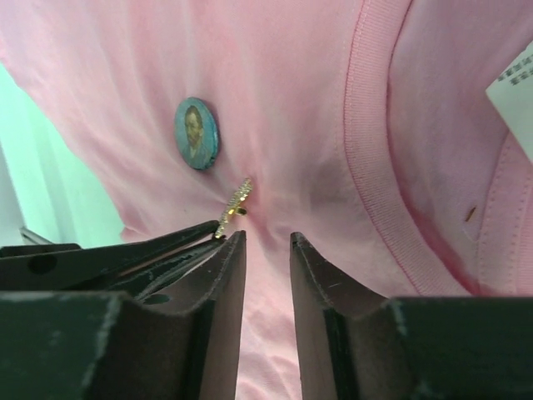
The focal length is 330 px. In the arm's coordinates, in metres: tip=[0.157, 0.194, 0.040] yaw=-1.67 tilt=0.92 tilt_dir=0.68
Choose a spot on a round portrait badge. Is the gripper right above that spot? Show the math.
Round portrait badge: pixel (195, 125)
Going straight down, the gripper lands at: (297, 226)
Gap right in the picture ~ -0.071 m
Gap up in the picture ~ 0.048 m
Picture right, in the arm's axes = (cos(yaw), sin(yaw)) = (cos(-1.67), sin(-1.67)) = (-0.099, -0.995)
Picture up, in the arm's axes = (-sin(yaw), cos(yaw)) = (0.995, -0.099)
Move = gap right * picture right + gap up * picture up = -0.071 * (-0.099, -0.995) + 0.048 * (0.995, -0.099) = (0.055, 0.066) m
New position = tip + move = (0.157, 0.194) + (0.055, 0.066) = (0.212, 0.260) m
Distance to move = sqrt(0.055**2 + 0.066**2) = 0.086 m
Lined up (within 0.02 m)? 0.086 >= 0.02, so no
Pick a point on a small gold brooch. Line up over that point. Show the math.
Small gold brooch: pixel (234, 207)
Going straight down, the gripper lands at: (297, 226)
Gap right in the picture ~ -0.040 m
Gap up in the picture ~ 0.003 m
Picture right, in the arm's axes = (cos(yaw), sin(yaw)) = (cos(-1.67), sin(-1.67)) = (-0.099, -0.995)
Picture up, in the arm's axes = (-sin(yaw), cos(yaw)) = (0.995, -0.099)
Move = gap right * picture right + gap up * picture up = -0.040 * (-0.099, -0.995) + 0.003 * (0.995, -0.099) = (0.007, 0.040) m
New position = tip + move = (0.157, 0.194) + (0.007, 0.040) = (0.164, 0.234) m
Distance to move = sqrt(0.007**2 + 0.040**2) = 0.041 m
Lined up before moving (within 0.02 m)? 0.041 >= 0.02, so no
